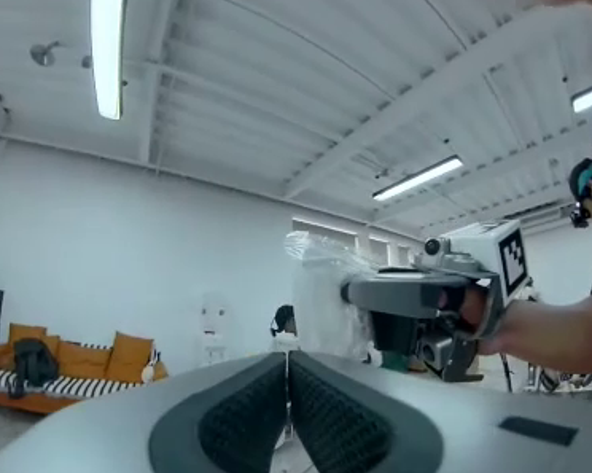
What depth would a depth sensor at the camera report for point (328, 207) (metres)? Tell me briefly. -> Roughly 4.01 m.
Which of the two, point (139, 144) or point (379, 209), is further from the camera? Answer in a sentence. -> That would be point (379, 209).
When you look at this photo, can you tell me which of the two, point (233, 211) or point (390, 37), is positioned farther away from the camera that took it? Answer in a sentence. -> Point (233, 211) is further away.
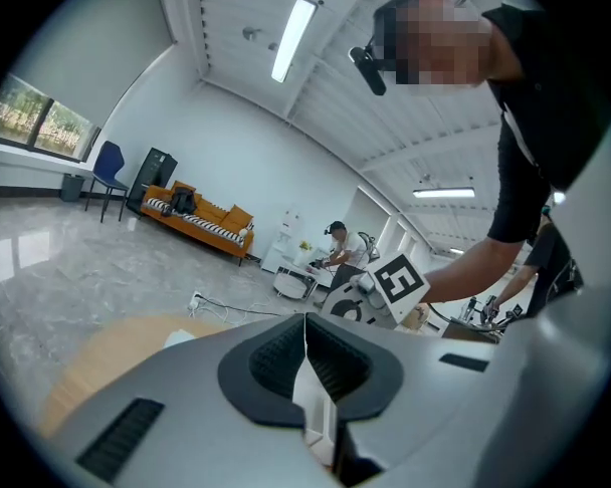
What depth would a depth sensor at the camera report for point (359, 213) (metres)? Tell me briefly. -> Roughly 3.69 m.
Which of the two, point (218, 328) or point (173, 239), is further from the camera? Answer in a sentence. -> That would be point (173, 239).
When you look at this photo, can you tell me which of the two, point (295, 147) or point (187, 175), is positioned farther away from the camera that took it? Answer in a sentence. -> Point (295, 147) is further away.
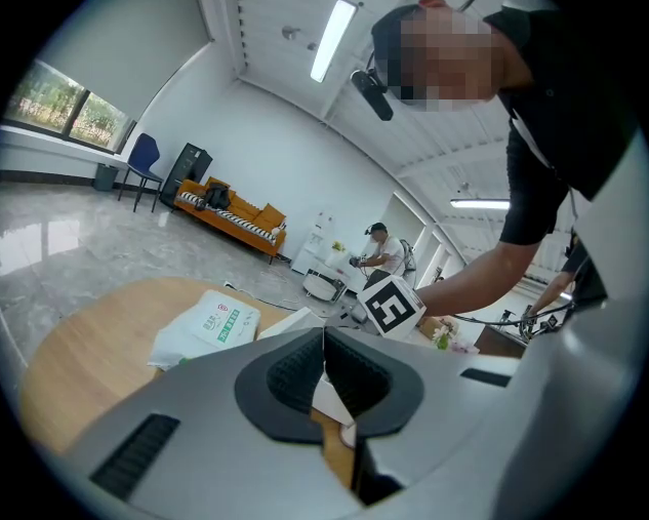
What depth would a depth sensor at the camera report for point (219, 145) (metres)? Tell me briefly. -> Roughly 2.09 m.
Which of the two, point (232, 172) or point (188, 316), is further from the camera? Answer in a sentence. -> That would be point (232, 172).
When you look at this photo, can you tell me which of the two, point (414, 136) or point (311, 137), is positioned farther away from the camera that took it? Answer in a sentence. -> Point (311, 137) is further away.
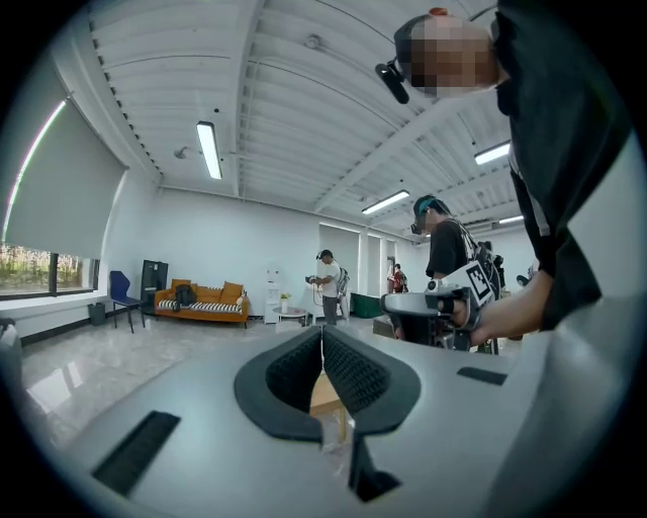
What depth would a depth sensor at the camera report for point (306, 287) (metres)? Tell me briefly. -> Roughly 3.86 m.
Which of the two, point (282, 194) or point (392, 158), is further from the camera? Answer in a sentence. -> That would be point (282, 194).
When you look at this photo, can you tell me which of the two, point (232, 123) or point (352, 179), is positioned farther away from the camera that took it? Answer in a sentence. -> Point (352, 179) is further away.
